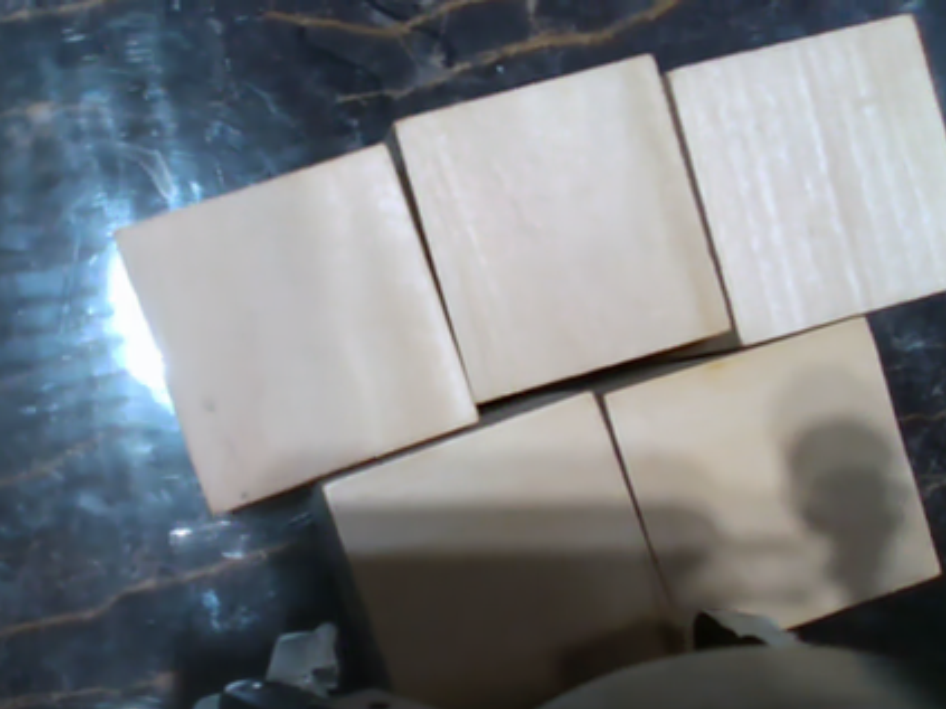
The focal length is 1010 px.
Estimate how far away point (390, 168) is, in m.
0.21
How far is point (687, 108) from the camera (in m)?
0.21
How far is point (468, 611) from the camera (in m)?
0.21
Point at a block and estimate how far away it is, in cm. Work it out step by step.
Position in the image: (557, 209)
Opposite edges: (522, 87), (603, 367)
Apparent size = √((603 - 522)² + (367 - 87)²) = 291 px
True size ≈ 6.0 cm
Depth = focal length × true size / apparent size = 1010 × 6.0 / 291 = 20.8 cm
